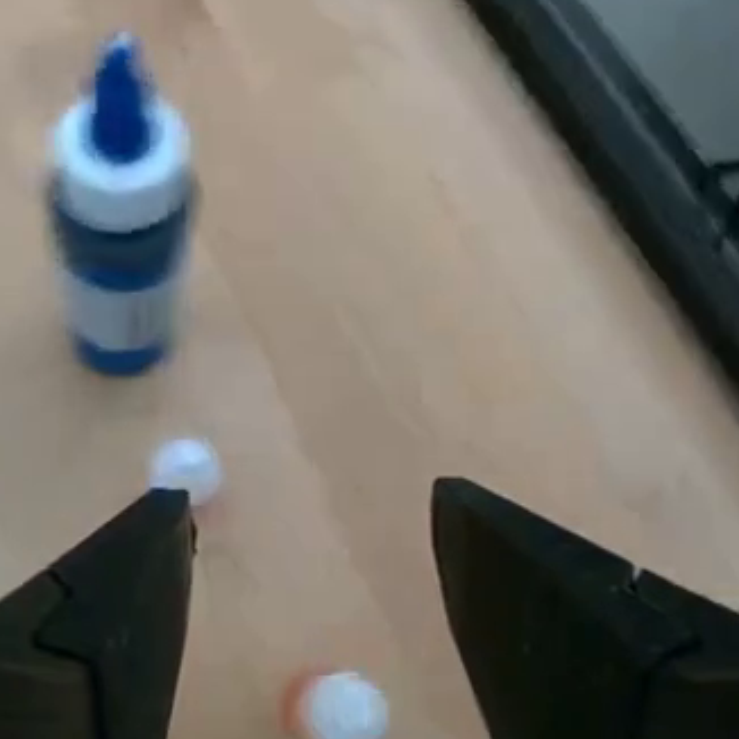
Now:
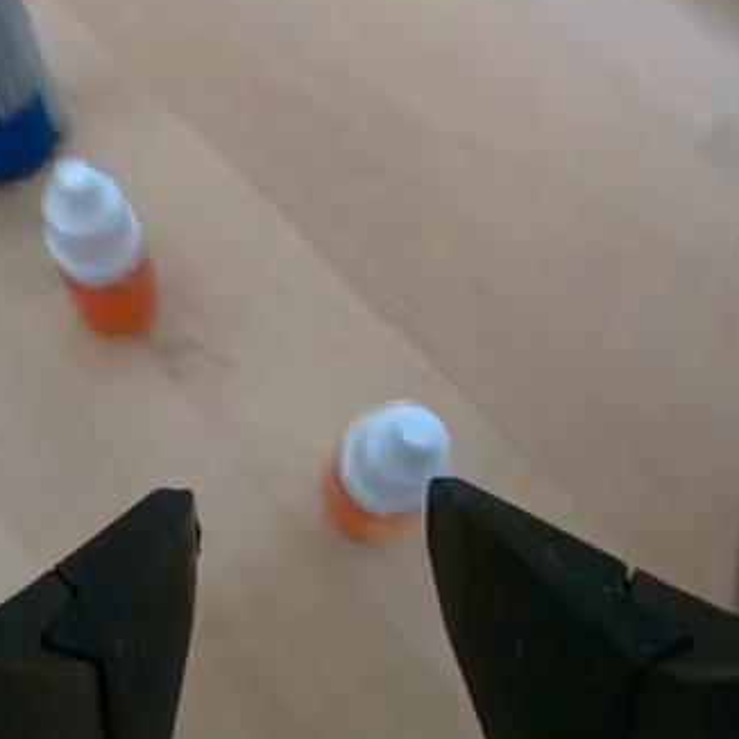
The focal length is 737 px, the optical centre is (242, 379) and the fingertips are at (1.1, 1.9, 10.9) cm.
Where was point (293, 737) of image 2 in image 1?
out of view
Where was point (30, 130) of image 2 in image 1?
[154, 352]
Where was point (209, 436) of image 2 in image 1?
[217, 635]
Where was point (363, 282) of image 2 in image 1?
[359, 540]
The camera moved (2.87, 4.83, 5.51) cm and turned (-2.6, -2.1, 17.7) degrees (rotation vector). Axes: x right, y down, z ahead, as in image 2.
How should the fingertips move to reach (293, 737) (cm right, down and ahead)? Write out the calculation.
In image 1: out of view, so can't triangulate
Depth ~ 14.1 cm
Right of the camera = (x - centre x) * depth / focal length = (293 - 242) * 14.1 / 737 = 1.0 cm
Down from the camera = (y - centre y) * depth / focal length = (737 - 379) * 14.1 / 737 = 6.8 cm
From the fingertips = (right, down, depth) - fingertips = (1.0, 6.8, 14.1) - (1.1, 1.9, 10.9) = (-0.1, 4.9, 3.2) cm
Would closing now pinch that exact spot? no
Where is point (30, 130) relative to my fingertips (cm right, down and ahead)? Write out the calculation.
In image 1: (154, 352)
Lens distortion: small
Corrected for the turn = (154, 352) rotated by (2.6, 2.1, -17.7) degrees = (172, 343)
Disparity in y = 343 - 130 = 213 px
Pixels from centre = 343 - 379 = -36 px
Depth = (focal length * move down - pixels from centre * move ahead) / disparity = (737 * 4.83 - (-36) * 5.51) / 213 = (3559.71 - (-198.36)) / 213 = 3758.07 / 213 = 17.6 cm
Right of the camera = (x - centre x) * depth / focal length = (30 - 242) * 17.6 / 737 = -5.1 cm
Down from the camera = (y - centre y) * depth / focal length = (130 - 379) * 17.6 / 737 = -5.9 cm
From the fingertips = (right, down, depth) - fingertips = (-5.1, -5.9, 17.6) - (1.1, 1.9, 10.9) = (-6.2, -7.8, 6.7) cm
Would closing now pinch that exact spot? no
